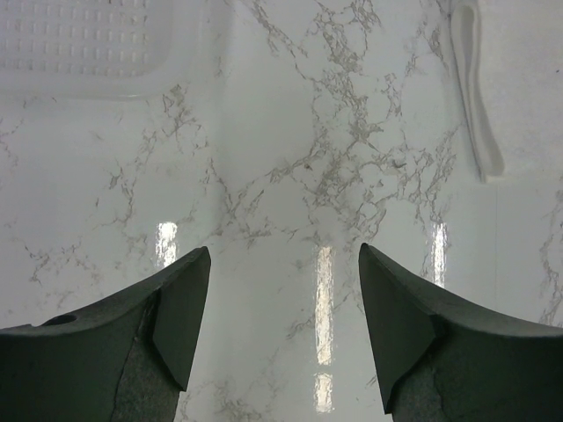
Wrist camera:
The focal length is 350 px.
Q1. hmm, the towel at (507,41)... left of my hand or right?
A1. The answer is right.

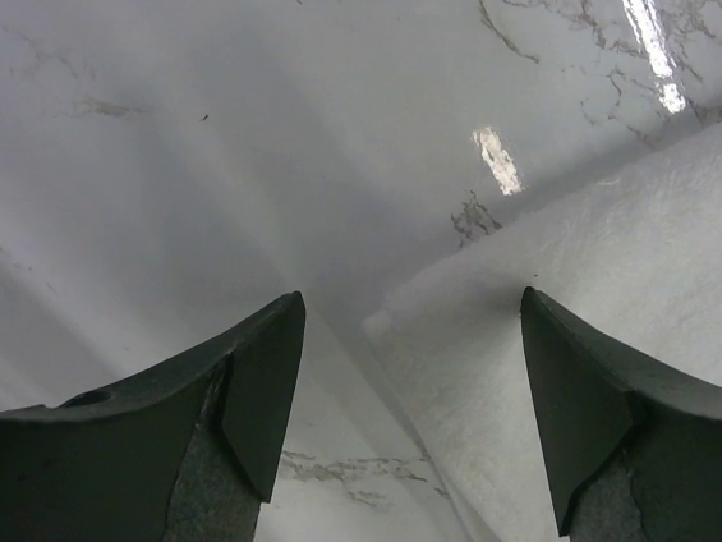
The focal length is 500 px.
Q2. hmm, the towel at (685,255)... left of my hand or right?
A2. The answer is right.

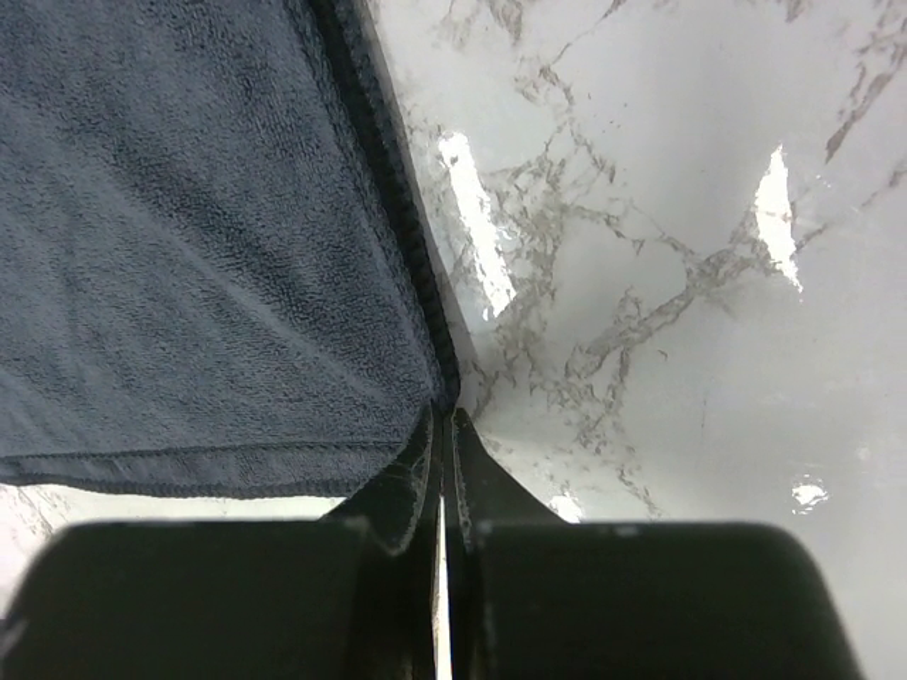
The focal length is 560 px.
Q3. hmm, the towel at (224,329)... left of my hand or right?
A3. The answer is left.

